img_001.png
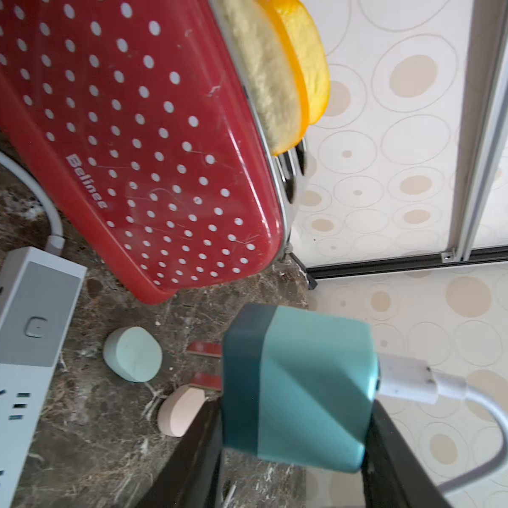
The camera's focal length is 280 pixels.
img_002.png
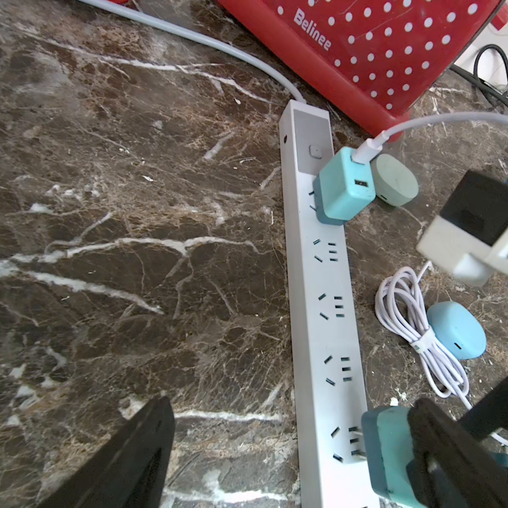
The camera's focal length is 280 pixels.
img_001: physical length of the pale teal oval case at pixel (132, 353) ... 0.061 m.
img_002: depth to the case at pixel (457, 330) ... 0.269 m.
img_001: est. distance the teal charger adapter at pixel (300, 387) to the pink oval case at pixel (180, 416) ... 0.311 m.
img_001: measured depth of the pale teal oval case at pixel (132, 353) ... 0.279 m.
